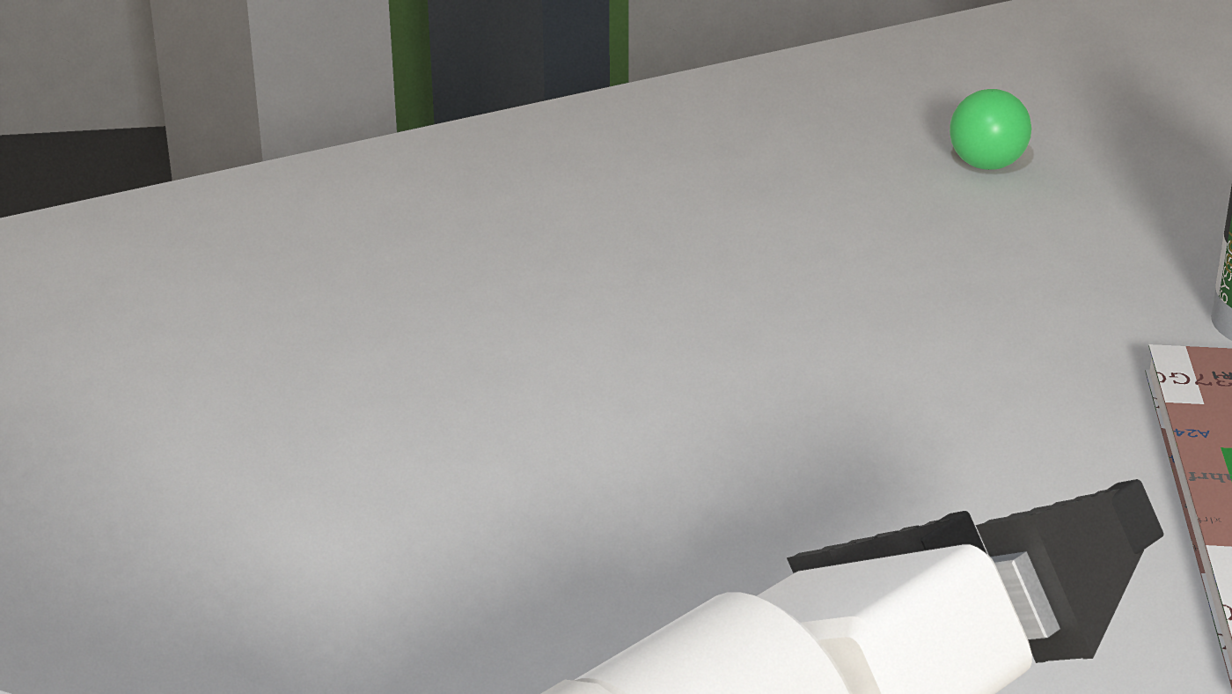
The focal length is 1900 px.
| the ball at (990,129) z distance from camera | 993 millimeters |
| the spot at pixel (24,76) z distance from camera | 3468 millimeters |
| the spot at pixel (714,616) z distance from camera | 469 millimeters |
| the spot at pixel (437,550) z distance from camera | 704 millimeters |
